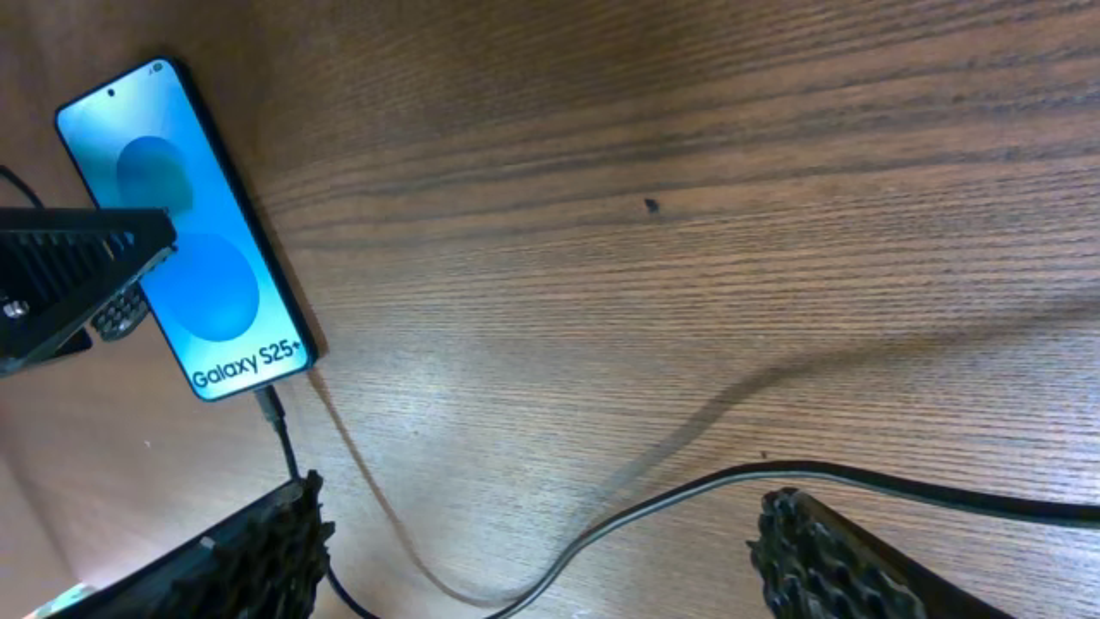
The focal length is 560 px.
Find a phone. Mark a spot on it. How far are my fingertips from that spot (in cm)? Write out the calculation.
Where the fingertips would meet: at (544, 512), depth ~ 9.5 cm
Phone: at (134, 128), depth ~ 26.7 cm
Ahead = object depth - fingertip depth = 26.7 - 9.5 = 17.2 cm
Right of the fingertips ~ -19.8 cm
Down from the fingertips ~ -12.2 cm
Total distance = sqrt(ahead**2 + right**2 + down**2) = sqrt(17.2**2 + (-19.8)**2 + (-12.2)**2) = 28.9 cm
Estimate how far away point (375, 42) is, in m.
0.20
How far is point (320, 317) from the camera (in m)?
0.27
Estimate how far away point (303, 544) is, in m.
0.09
